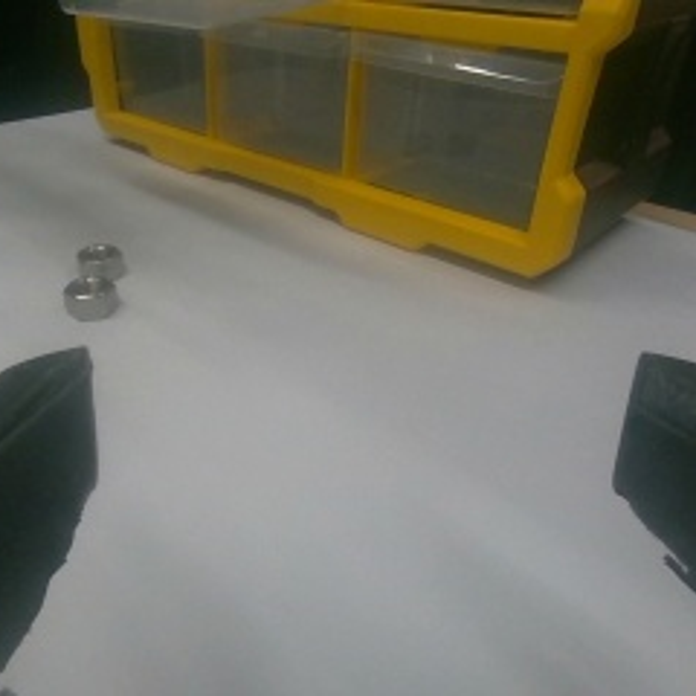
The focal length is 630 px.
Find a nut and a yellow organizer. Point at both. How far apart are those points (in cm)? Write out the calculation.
Nut: at (91, 294), depth ≈ 28.3 cm
Yellow organizer: at (453, 123), depth ≈ 30.9 cm
Difference in the image plane ≈ 19.1 cm
Depth difference = 30.9 - 28.3 = 2.6 cm
Distance = sqrt(difference in the image plane^2 + depth difference^2) = sqrt(19.1^2 + 2.6^2) = 19.3 cm
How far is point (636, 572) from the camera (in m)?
0.172
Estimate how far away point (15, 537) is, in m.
0.068
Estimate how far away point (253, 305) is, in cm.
29.5
